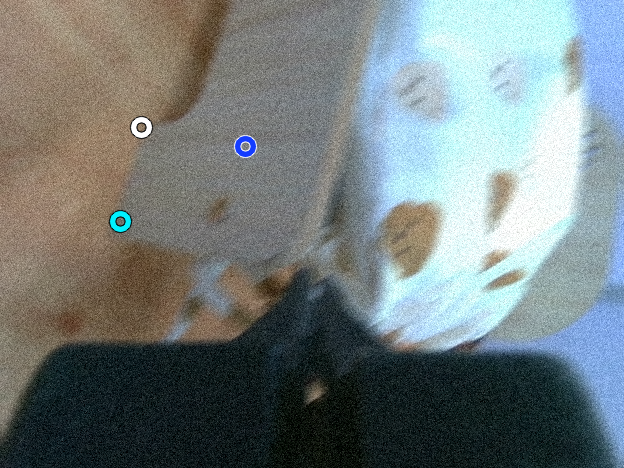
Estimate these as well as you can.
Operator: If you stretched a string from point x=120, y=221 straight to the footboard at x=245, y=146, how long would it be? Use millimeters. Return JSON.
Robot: {"answer_mm": 103}
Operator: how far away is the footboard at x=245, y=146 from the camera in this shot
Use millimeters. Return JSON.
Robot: {"answer_mm": 186}
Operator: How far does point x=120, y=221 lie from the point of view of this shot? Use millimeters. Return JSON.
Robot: {"answer_mm": 232}
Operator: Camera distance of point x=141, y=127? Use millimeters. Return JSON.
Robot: {"answer_mm": 244}
